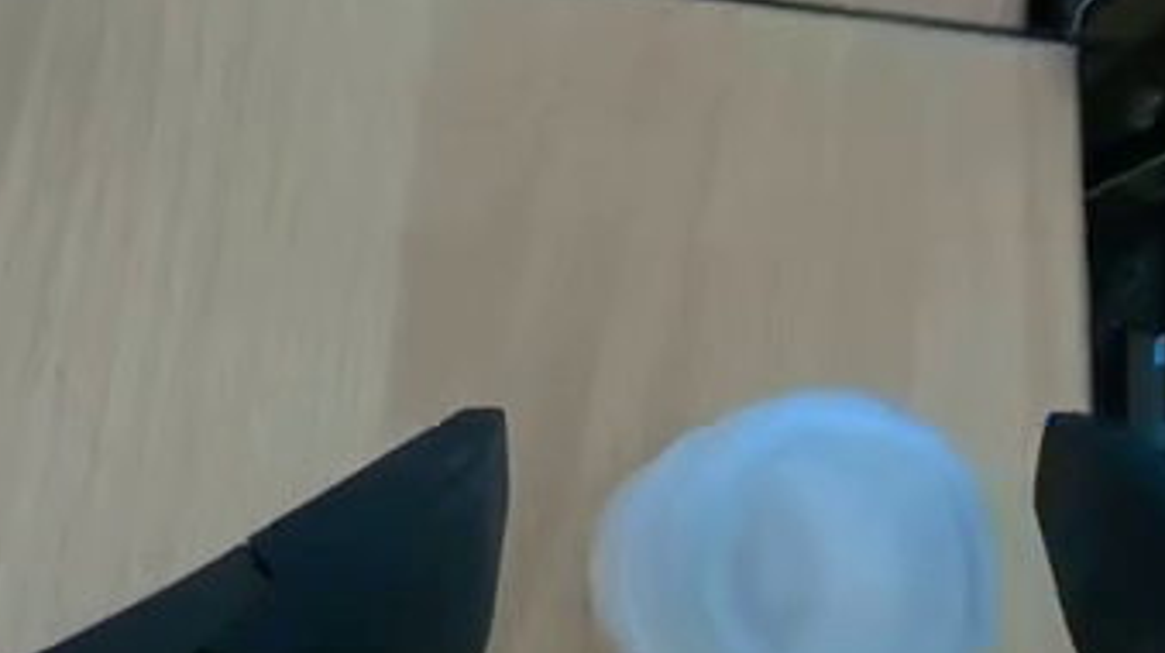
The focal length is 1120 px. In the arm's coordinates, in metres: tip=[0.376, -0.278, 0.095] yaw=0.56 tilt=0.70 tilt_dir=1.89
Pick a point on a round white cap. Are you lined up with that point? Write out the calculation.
Round white cap: at (802, 568)
Going straight down, the gripper lands at: (772, 479)
Offset right in the picture ≈ -0.001 m
Offset up in the picture ≈ -0.009 m
Picture right, in the arm's axes = (cos(yaw), sin(yaw)) = (cos(0.56), sin(0.56)) = (0.847, 0.531)
Picture up, in the arm's axes = (-sin(yaw), cos(yaw)) = (-0.531, 0.847)
Move = offset right × picture right + offset up × picture up = -0.001 × (0.847, 0.531) + (-0.009) × (-0.531, 0.847) = (0.004, -0.008) m
Target = tip + move = (0.376, -0.278) + (0.004, -0.008) = (0.380, -0.286) m
Distance to move = √(0.004² + (-0.008)²) = 0.009 m
Lined up (within 0.02 m)? 0.009 < 0.02, so yes
